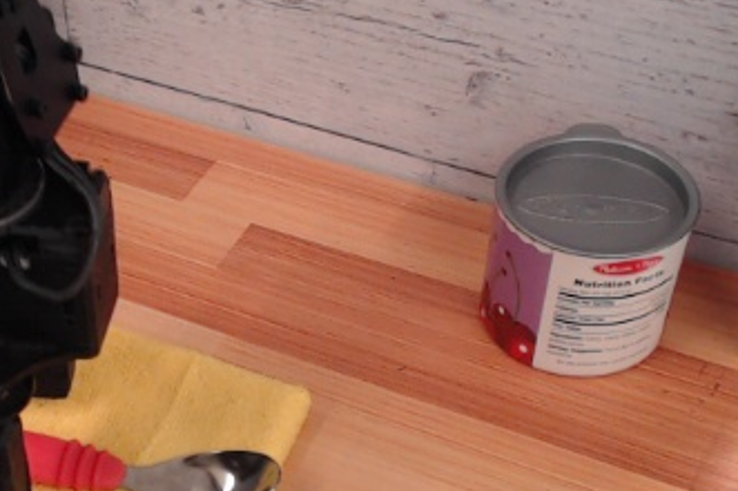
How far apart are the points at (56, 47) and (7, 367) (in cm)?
8.8
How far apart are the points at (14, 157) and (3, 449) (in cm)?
8.2
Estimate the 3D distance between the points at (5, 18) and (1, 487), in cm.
14.0
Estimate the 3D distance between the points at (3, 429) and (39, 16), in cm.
11.5
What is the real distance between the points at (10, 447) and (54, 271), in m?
0.054
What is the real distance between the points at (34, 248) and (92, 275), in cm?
1.8
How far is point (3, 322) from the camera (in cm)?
37.5
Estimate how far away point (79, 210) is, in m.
0.351
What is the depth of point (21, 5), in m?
0.315
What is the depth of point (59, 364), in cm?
44.5
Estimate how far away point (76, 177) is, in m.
0.361
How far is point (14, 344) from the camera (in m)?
0.379
